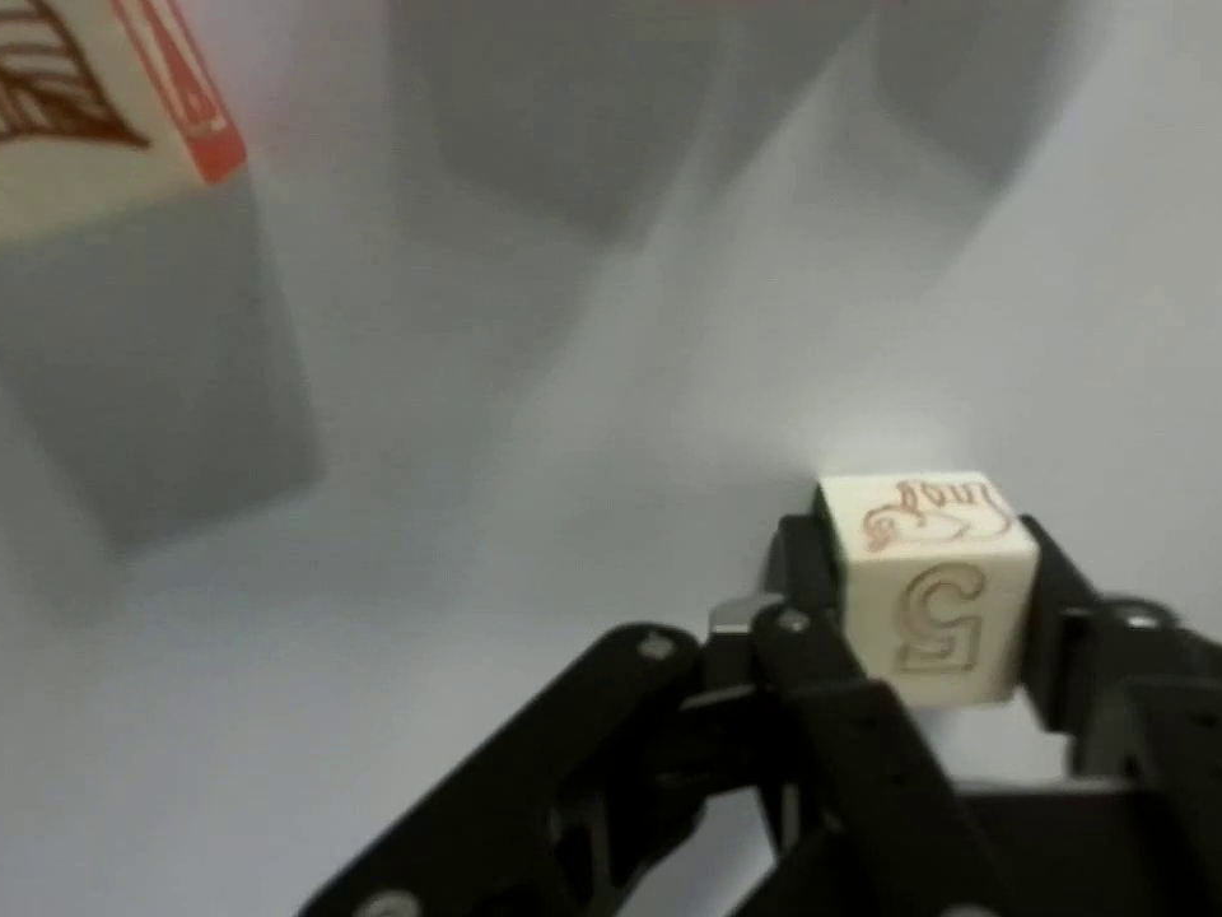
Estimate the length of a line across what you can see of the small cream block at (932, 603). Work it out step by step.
Real size ≈ 4.1 cm
Edge pixels: (927, 473), (937, 708)
Size in the image = √((937 - 927)² + (708 - 473)²) = 235 px
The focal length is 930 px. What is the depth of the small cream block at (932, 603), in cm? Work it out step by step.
Depth = focal length × real size / size in the image = 930 × 4.1 / 235 = 16.2 cm
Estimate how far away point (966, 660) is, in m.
0.151
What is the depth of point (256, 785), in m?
0.163
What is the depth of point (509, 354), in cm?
14.6
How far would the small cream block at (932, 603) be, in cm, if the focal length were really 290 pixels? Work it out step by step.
Depth = focal length × real size / size in the image = 290 × 4.1 / 235 = 5.1 cm
